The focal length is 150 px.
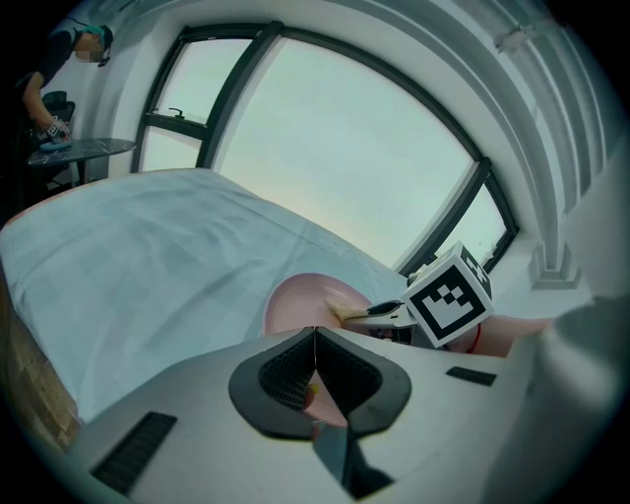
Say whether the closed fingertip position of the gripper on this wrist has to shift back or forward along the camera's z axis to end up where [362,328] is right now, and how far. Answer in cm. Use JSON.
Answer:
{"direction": "forward", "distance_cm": 9.0}

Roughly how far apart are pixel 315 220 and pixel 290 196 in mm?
235

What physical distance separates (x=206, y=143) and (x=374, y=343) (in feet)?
4.02

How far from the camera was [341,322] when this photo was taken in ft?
0.83

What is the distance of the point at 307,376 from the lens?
0.09 metres

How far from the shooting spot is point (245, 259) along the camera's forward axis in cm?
26.9

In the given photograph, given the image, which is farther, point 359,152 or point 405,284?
point 359,152

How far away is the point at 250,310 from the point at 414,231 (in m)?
1.18

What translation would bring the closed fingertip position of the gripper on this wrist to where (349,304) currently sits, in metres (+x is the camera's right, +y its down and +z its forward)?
(0.067, 0.059, 0.196)

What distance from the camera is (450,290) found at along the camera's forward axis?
0.10 meters

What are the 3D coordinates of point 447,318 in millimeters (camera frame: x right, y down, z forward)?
(123, 61, 104)

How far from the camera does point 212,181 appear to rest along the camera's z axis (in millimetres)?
493

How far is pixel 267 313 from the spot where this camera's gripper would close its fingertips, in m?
0.09

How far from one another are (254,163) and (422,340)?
1.13 meters

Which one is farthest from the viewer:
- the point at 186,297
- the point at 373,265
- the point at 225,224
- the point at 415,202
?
the point at 415,202

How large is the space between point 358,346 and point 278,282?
21.6cm

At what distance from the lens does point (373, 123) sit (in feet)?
2.28

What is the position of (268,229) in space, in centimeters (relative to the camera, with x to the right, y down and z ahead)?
(-13.3, -6.5, 40.8)

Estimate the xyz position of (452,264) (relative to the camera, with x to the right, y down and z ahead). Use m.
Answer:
(0.118, 0.010, 0.101)

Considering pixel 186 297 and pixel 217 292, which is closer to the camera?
pixel 186 297

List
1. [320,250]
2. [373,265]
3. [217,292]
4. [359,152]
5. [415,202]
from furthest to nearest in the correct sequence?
[415,202] → [359,152] → [373,265] → [320,250] → [217,292]

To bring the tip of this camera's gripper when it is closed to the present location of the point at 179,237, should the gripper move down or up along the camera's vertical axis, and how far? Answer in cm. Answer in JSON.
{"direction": "up", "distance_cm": 8.1}

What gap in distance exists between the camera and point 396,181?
2.759 ft

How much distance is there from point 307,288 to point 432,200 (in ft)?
3.70

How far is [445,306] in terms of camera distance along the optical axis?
106mm

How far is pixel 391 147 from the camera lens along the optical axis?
747 mm

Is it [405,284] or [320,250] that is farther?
[405,284]
